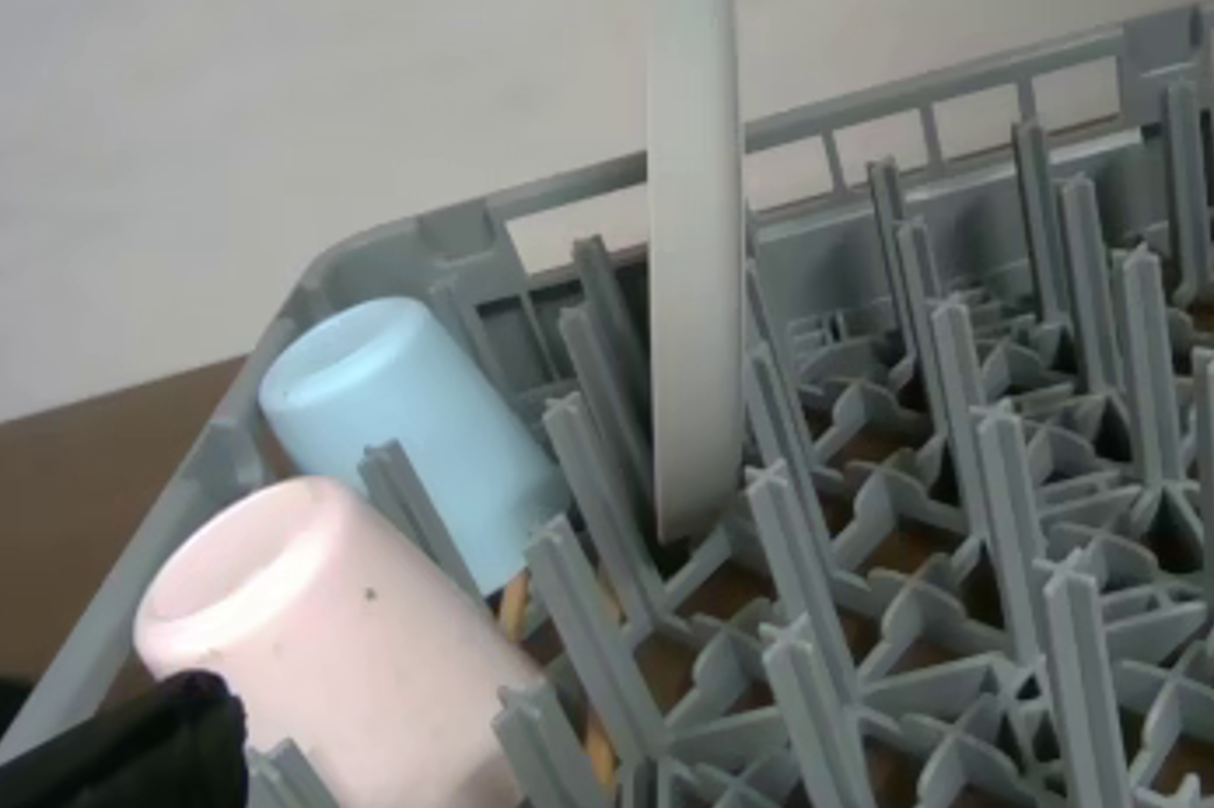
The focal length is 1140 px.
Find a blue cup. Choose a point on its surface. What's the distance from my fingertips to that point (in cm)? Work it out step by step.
Where the fingertips would meet: pixel (774, 735), depth ≈ 9.5 cm
Blue cup: pixel (372, 379), depth ≈ 34.0 cm
Forward = object depth - fingertip depth = 34.0 - 9.5 = 24.5 cm
Right of the fingertips ≈ -12.1 cm
Down from the fingertips ≈ -1.6 cm
Total distance = √(forward² + right² + down²) = √(24.5² + (-12.1)² + (-1.6)²) = 27.4 cm
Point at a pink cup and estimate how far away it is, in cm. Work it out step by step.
Location: (302, 603)
Opposite edges: (296, 740), (437, 570)
Size in the image = √((437 - 296)² + (740 - 570)²) = 221 px
Physical size ≈ 4.9 cm
Depth = focal length · physical size / size in the image = 1140 · 4.9 / 221 = 25.3 cm
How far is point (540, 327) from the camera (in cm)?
45.9
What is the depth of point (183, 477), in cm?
31.8
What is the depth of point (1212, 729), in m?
0.27
